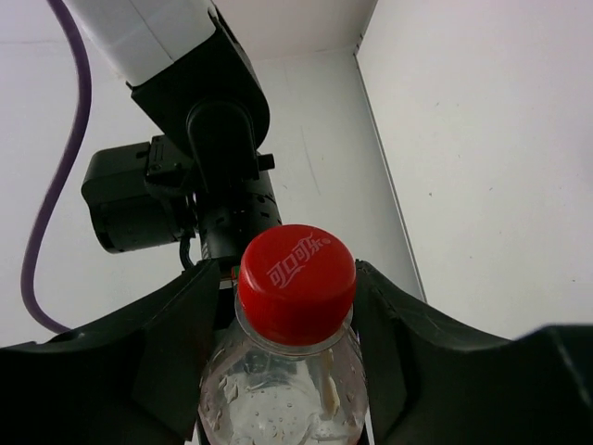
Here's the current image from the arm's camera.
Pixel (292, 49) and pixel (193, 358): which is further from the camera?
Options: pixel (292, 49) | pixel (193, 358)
pixel (292, 49)
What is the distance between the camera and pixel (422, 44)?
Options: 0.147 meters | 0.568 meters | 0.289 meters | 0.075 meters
0.568 meters
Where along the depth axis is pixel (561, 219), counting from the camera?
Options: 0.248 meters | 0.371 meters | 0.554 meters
0.371 meters
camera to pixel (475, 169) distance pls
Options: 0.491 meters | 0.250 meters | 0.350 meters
0.491 meters
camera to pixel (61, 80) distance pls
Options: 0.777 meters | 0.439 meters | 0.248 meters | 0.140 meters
0.777 meters
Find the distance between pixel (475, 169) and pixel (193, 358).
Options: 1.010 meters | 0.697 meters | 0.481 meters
0.481 meters
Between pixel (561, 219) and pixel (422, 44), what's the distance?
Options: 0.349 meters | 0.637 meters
0.349 meters
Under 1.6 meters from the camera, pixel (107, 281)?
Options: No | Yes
Yes
